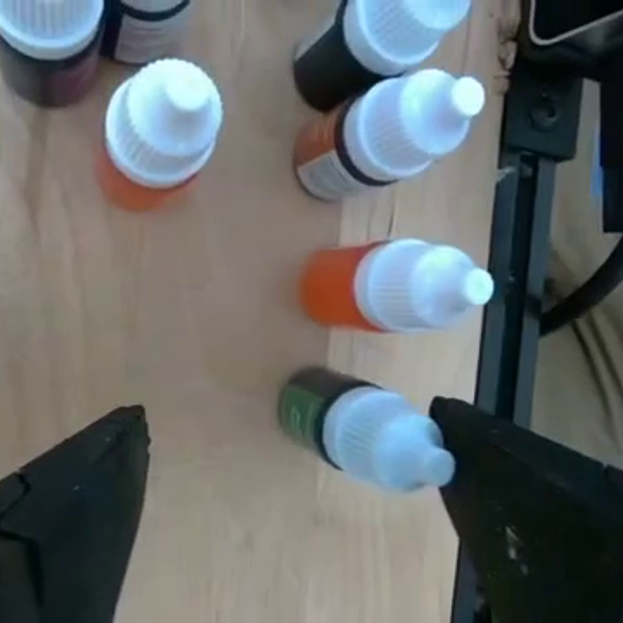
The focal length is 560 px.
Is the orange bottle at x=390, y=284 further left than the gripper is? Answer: no
